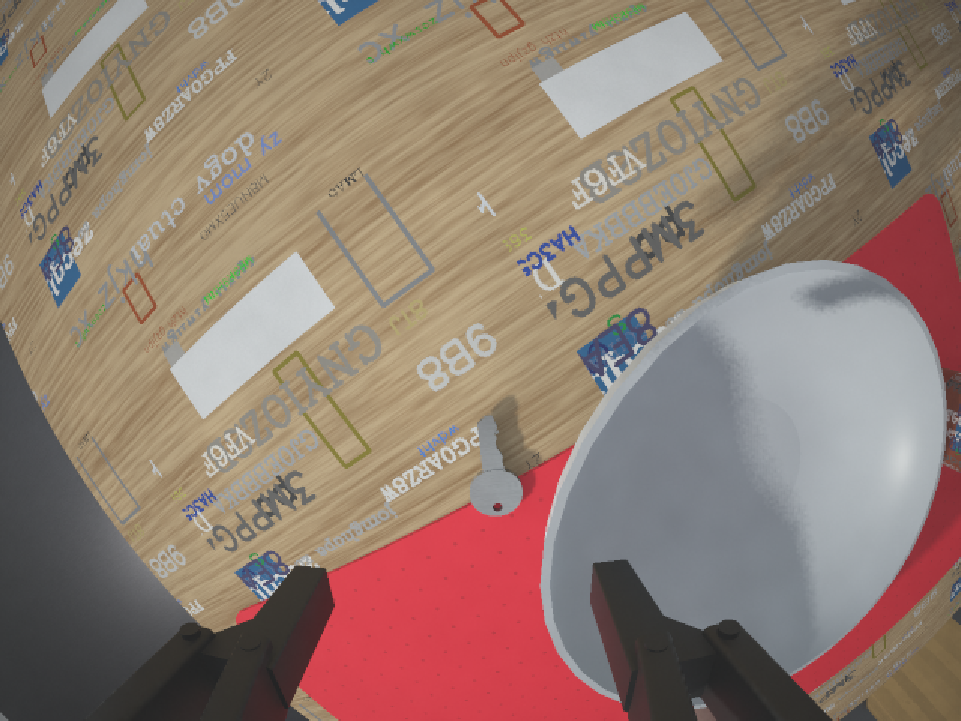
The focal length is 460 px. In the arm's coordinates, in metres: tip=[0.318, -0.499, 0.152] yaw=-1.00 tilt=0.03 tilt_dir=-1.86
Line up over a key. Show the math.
Key: pixel (493, 475)
Spot straight below the gripper: (464, 462)
Offset right in the picture ≈ 0.012 m
Offset up in the picture ≈ -0.004 m
Picture right, in the arm's axes = (cos(yaw), sin(yaw)) = (cos(-1.00), sin(-1.00)) = (0.540, -0.841)
Picture up, in the arm's axes = (-sin(yaw), cos(yaw)) = (0.841, 0.540)
Move = offset right * picture right + offset up * picture up = 0.012 * (0.540, -0.841) + (-0.004) * (0.841, 0.540) = (0.003, -0.012) m
Target = tip + move = (0.318, -0.499) + (0.003, -0.012) = (0.321, -0.511) m
Distance to move = sqrt(0.003^2 + (-0.012)^2) = 0.012 m
Already lined up (within 0.02 m)? 0.012 < 0.02, so yes
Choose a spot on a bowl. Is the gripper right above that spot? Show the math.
Bowl: pixel (756, 466)
Spot straight below the gripper: (464, 462)
Offset right in the picture ≈ 0.131 m
Offset up in the picture ≈ -0.012 m
Picture right, in the arm's axes = (cos(yaw), sin(yaw)) = (cos(-1.00), sin(-1.00)) = (0.540, -0.841)
Picture up, in the arm's axes = (-sin(yaw), cos(yaw)) = (0.841, 0.540)
Move = offset right * picture right + offset up * picture up = 0.131 * (0.540, -0.841) + (-0.012) * (0.841, 0.540) = (0.061, -0.117) m
Target = tip + move = (0.318, -0.499) + (0.061, -0.117) = (0.379, -0.616) m
Distance to move = sqrt(0.061^2 + (-0.117)^2) = 0.132 m
Lined up (within 0.02 m)? 0.132 >= 0.02, so no
